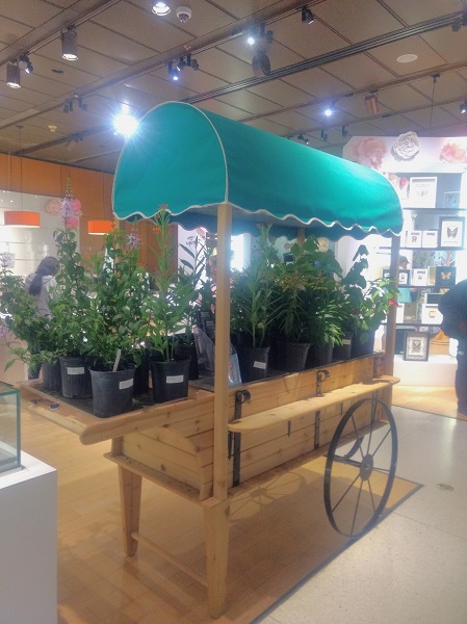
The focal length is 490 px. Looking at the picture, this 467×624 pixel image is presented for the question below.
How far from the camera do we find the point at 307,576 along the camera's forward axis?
2.43m

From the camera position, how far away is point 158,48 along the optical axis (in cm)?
493

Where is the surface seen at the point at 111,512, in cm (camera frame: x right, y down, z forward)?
(-75, 124, 304)

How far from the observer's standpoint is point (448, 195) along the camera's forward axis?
6.17 meters

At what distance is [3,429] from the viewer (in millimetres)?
1795

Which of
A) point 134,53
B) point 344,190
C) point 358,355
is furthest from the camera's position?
point 134,53

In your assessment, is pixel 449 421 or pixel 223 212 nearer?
pixel 223 212

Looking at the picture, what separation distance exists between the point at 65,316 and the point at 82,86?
506 cm

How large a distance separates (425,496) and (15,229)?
846 cm

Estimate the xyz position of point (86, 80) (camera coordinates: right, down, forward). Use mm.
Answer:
(-1755, -2770, 5863)

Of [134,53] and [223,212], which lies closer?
[223,212]

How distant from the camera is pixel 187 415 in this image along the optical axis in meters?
2.00

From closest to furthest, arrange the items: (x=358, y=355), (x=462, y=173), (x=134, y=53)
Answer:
(x=358, y=355) → (x=134, y=53) → (x=462, y=173)

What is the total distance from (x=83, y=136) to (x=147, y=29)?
396cm

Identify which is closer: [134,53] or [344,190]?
[344,190]

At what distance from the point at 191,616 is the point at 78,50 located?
16.8ft

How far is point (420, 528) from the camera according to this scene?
2906mm

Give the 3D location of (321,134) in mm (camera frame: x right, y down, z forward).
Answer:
(1373, -2755, 7609)

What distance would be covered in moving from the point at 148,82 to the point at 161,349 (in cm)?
490

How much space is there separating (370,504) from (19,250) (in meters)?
8.22

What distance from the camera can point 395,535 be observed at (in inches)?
111

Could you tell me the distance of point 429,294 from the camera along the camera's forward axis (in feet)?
21.0

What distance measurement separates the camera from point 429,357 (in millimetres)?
6477
